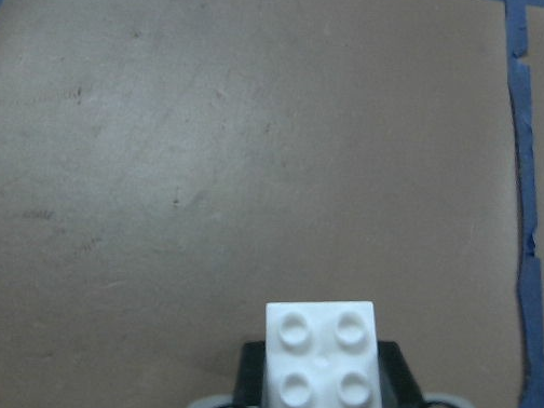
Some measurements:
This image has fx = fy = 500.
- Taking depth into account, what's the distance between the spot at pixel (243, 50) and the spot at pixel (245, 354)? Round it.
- Around 5 inches.
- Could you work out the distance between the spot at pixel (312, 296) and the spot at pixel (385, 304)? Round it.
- Around 1 inch.
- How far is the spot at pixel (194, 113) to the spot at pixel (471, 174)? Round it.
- Around 5 inches.
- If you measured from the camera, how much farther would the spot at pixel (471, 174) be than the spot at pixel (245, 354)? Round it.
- Around 2 inches.
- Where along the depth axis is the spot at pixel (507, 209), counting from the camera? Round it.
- Around 8 inches.
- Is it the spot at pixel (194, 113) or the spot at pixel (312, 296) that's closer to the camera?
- The spot at pixel (312, 296).
